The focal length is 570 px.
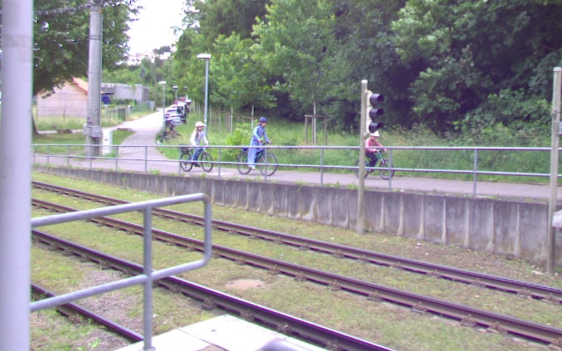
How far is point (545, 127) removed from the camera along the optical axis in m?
14.8

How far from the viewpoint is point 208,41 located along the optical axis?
6739cm

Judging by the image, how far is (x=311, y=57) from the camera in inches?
849

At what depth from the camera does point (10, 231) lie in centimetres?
1359

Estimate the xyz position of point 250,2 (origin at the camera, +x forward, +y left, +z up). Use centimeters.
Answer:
(4446, 234, 1319)

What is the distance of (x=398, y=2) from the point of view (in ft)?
63.6

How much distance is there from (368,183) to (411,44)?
4541mm

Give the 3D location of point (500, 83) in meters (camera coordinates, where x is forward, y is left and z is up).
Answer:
(18.02, -7.20, 2.90)

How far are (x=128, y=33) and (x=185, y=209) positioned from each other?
30935mm

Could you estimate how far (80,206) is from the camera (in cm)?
1741

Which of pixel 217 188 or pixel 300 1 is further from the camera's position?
pixel 300 1

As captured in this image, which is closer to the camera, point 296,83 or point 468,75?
point 468,75

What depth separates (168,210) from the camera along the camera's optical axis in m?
16.2

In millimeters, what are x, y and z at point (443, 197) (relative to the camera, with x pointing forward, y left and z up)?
(10831, -3121, -424)

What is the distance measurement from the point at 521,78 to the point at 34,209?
14264 mm

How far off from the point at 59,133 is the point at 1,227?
120 ft

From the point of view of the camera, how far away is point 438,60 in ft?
55.1

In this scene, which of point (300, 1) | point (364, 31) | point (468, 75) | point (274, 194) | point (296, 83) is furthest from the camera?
point (296, 83)

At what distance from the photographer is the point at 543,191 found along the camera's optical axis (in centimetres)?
1138

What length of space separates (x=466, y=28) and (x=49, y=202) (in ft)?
43.4

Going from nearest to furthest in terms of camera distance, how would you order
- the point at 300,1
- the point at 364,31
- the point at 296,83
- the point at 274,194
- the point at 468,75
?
1. the point at 274,194
2. the point at 468,75
3. the point at 364,31
4. the point at 300,1
5. the point at 296,83

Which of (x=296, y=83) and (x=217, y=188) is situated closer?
(x=217, y=188)

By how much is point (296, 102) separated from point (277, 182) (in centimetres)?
824
